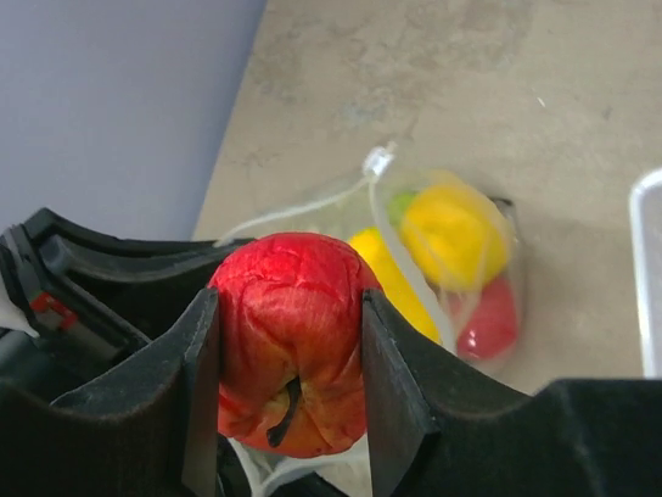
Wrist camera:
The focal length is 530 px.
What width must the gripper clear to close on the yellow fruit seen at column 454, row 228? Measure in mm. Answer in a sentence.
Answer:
The yellow fruit seen at column 454, row 228 has a width of 63 millimeters.
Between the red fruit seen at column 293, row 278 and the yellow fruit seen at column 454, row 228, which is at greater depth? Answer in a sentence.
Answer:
Given the red fruit seen at column 293, row 278 and the yellow fruit seen at column 454, row 228, the farther one from the lens is the yellow fruit.
